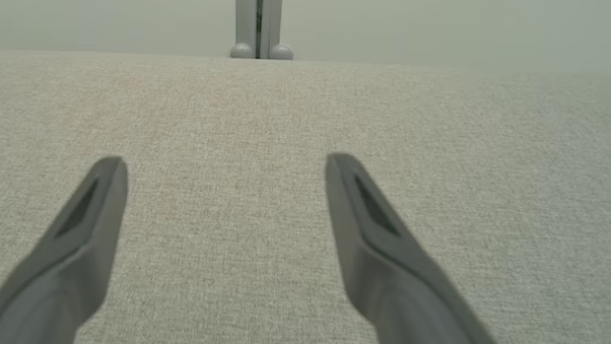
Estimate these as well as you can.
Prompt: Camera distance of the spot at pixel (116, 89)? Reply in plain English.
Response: The spot at pixel (116, 89) has a depth from the camera of 40cm.

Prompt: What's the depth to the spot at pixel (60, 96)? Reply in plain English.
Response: Seen from the camera, the spot at pixel (60, 96) lies at a depth of 38cm.

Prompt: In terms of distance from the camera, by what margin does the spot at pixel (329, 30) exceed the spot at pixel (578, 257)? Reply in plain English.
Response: The difference in camera distance, the spot at pixel (329, 30) minus the spot at pixel (578, 257), is 56cm.

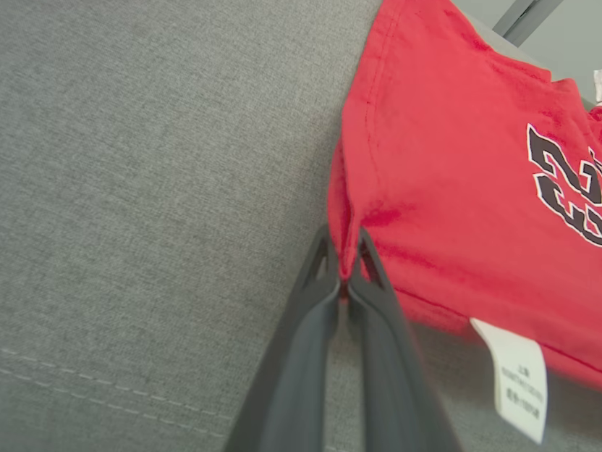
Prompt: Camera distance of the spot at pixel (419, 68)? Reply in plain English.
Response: The spot at pixel (419, 68) has a depth from the camera of 24cm.

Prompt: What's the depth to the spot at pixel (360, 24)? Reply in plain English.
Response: Seen from the camera, the spot at pixel (360, 24) lies at a depth of 25cm.

